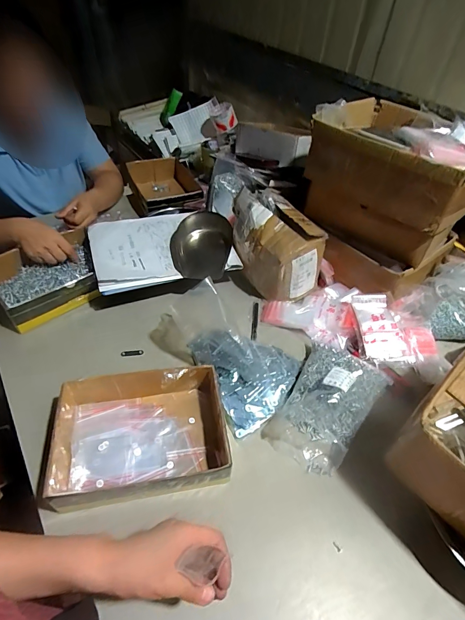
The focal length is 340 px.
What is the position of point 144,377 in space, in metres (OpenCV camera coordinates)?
(-0.147, 0.113, 0.573)

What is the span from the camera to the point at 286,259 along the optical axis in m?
0.70

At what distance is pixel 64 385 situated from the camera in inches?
21.50

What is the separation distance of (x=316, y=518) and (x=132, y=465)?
0.951ft

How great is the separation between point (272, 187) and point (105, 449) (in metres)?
0.70

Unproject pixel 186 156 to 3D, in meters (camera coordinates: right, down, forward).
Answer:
(-0.173, -0.571, 1.274)

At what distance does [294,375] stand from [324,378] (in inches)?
2.90

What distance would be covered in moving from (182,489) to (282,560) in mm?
171

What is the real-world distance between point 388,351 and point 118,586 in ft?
1.90

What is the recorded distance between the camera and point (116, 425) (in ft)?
1.85

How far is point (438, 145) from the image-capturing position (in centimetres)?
58.9

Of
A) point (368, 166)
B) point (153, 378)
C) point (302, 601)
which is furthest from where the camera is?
point (368, 166)

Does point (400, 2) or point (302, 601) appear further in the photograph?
point (400, 2)

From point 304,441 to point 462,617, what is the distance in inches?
11.11

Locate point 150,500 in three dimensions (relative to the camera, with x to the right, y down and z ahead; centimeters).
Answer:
(-12.2, 28.4, 51.1)

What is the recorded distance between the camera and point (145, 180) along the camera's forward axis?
1.10 meters

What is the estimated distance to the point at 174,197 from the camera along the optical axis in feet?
3.13

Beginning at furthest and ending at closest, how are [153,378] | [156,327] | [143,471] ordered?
1. [156,327]
2. [153,378]
3. [143,471]

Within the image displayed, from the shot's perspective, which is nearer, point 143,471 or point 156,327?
point 143,471

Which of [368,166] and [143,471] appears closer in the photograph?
[143,471]

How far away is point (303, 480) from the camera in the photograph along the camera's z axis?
55.0 cm

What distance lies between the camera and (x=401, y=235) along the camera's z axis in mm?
693

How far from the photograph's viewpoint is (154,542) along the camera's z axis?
36.1cm
